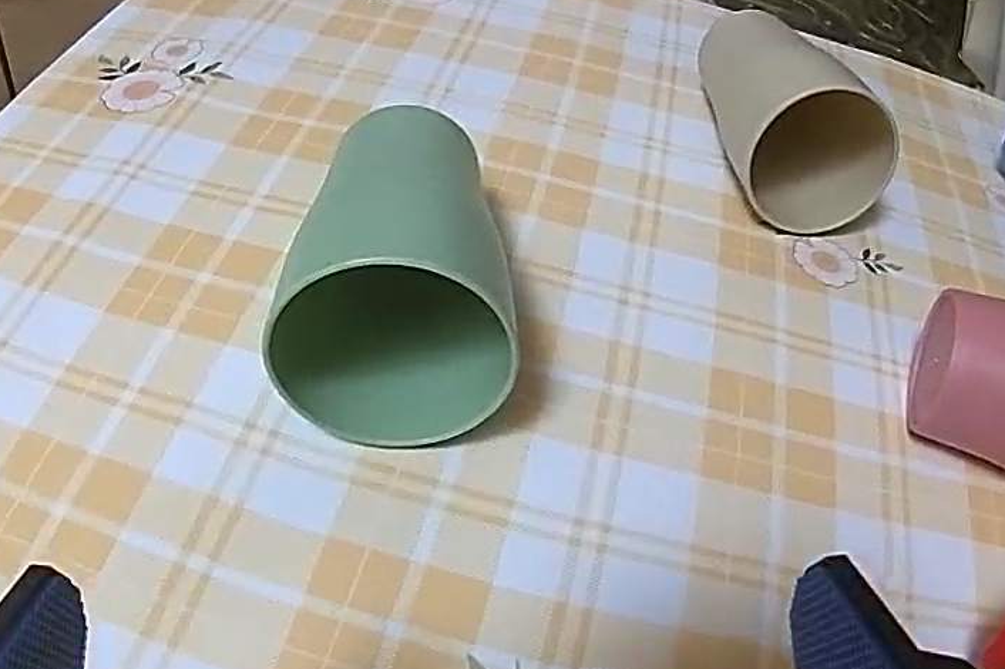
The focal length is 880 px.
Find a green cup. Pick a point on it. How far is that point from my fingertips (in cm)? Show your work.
Where the fingertips would meet: at (431, 544), depth ~ 13.1 cm
Green cup: at (395, 311), depth ~ 29.5 cm
Ahead = object depth - fingertip depth = 29.5 - 13.1 = 16.4 cm
Right of the fingertips ~ -1.2 cm
Down from the fingertips ~ -3.6 cm
Distance = sqrt(ahead**2 + right**2 + down**2) = sqrt(16.4**2 + (-1.2)**2 + (-3.6)**2) = 16.8 cm
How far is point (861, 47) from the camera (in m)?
0.56
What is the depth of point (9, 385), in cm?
27.3
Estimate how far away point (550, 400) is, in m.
0.29
